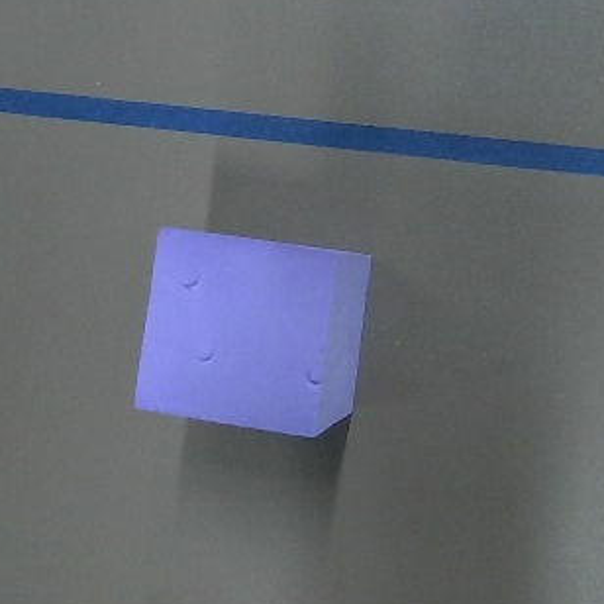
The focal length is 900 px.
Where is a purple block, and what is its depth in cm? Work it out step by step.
Location: (253, 318)
Endpoints: (240, 425), (266, 242)
Apparent size = √((266 − 240)² + (425 − 242)²) = 185 px
Physical size ≈ 5.9 cm
Depth = focal length × physical size ÷ apparent size = 900 × 5.9 ÷ 185 = 28.7 cm
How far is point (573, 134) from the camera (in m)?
0.34
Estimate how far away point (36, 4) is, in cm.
36.7
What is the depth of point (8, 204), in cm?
36.6
